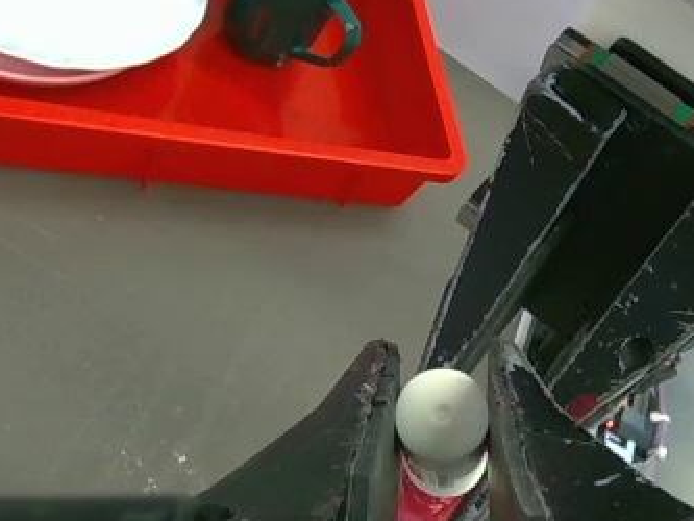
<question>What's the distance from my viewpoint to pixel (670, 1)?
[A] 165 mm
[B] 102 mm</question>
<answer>[A]</answer>
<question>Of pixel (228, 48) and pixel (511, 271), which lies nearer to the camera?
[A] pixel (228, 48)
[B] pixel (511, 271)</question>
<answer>[B]</answer>
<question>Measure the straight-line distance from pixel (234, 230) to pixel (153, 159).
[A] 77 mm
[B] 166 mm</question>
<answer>[A]</answer>
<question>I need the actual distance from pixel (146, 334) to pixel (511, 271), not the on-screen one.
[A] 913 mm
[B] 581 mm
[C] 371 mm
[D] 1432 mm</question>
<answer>[C]</answer>
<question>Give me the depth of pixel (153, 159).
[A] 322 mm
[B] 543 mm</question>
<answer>[B]</answer>
